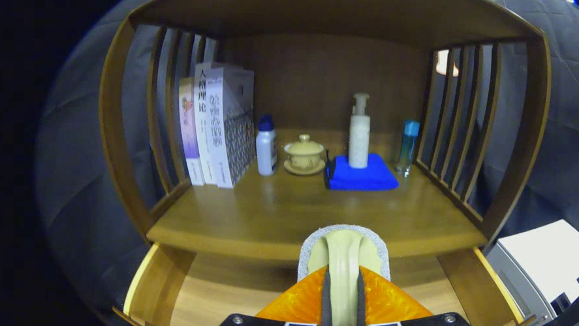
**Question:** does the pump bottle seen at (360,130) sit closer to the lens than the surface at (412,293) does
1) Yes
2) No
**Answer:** 2

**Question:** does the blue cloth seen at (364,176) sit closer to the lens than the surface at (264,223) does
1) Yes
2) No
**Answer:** 2

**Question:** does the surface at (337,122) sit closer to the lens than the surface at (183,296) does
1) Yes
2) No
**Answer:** 2

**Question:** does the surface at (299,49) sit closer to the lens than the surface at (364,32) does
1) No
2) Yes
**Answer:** 1

